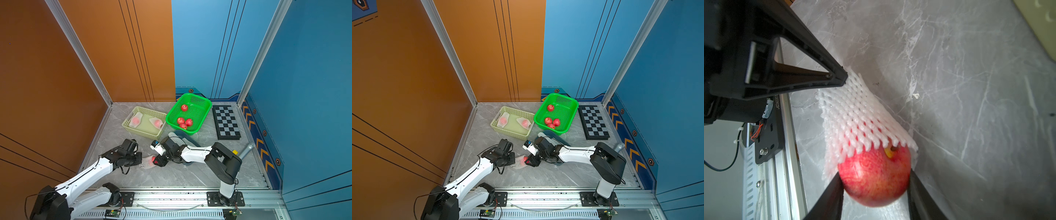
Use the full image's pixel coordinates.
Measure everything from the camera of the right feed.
the red apple at (875, 180) width (real) (cm):
4.9
the red apple at (875, 180) camera depth (cm):
8.0
